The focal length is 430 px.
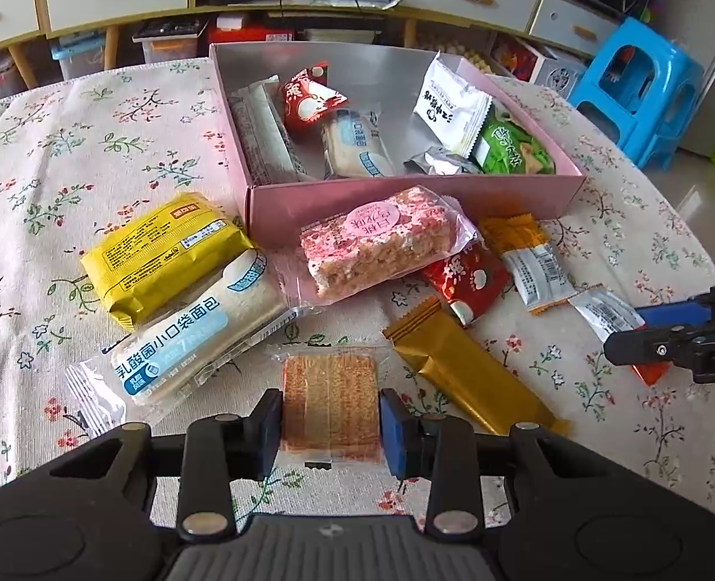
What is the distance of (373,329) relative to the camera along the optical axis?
16.7 centimetres

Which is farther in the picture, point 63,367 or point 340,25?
point 340,25

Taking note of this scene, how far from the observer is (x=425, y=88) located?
0.26m

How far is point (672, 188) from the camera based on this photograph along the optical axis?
3.063 feet

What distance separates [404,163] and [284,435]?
17.4 centimetres

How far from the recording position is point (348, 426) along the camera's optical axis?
4.70 inches

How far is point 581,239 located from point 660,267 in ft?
0.26

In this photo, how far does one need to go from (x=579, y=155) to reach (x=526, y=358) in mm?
228

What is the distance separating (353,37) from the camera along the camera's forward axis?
805 mm

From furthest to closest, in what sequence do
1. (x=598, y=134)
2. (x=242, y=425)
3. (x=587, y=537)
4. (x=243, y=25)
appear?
1. (x=243, y=25)
2. (x=598, y=134)
3. (x=242, y=425)
4. (x=587, y=537)

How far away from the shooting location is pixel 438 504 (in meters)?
0.07

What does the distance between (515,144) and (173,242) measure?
0.19m

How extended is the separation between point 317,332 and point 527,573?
125mm

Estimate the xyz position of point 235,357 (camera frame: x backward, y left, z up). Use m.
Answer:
(-0.149, 0.044, -0.024)

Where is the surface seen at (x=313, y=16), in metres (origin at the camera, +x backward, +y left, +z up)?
(-0.730, 0.079, 0.557)

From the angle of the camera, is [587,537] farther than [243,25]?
No

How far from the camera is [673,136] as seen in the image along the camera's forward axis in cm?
86.9

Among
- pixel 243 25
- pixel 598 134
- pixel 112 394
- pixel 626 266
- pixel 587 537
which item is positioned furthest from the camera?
pixel 243 25

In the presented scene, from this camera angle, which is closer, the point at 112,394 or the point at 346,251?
the point at 112,394

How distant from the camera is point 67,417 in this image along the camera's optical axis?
0.12 m

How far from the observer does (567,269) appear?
218mm

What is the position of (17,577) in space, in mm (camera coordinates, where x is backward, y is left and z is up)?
(-33, 45, -39)

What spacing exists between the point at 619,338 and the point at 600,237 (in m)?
0.10
